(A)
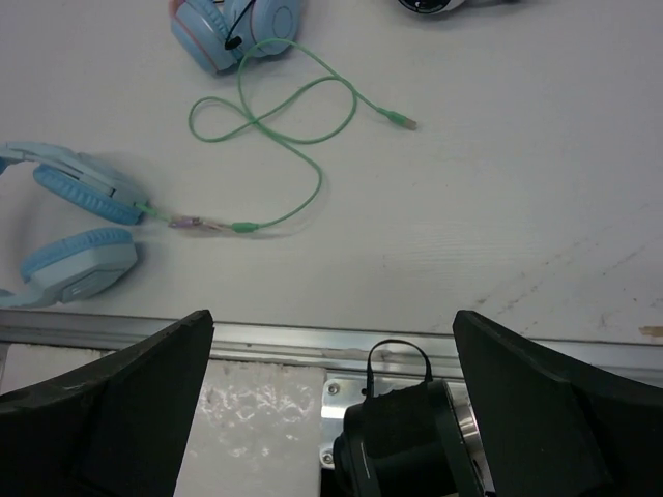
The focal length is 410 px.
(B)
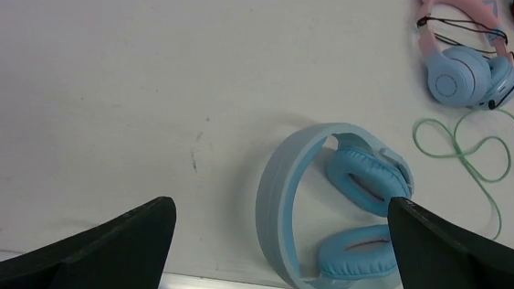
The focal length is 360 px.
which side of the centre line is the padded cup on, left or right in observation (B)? right
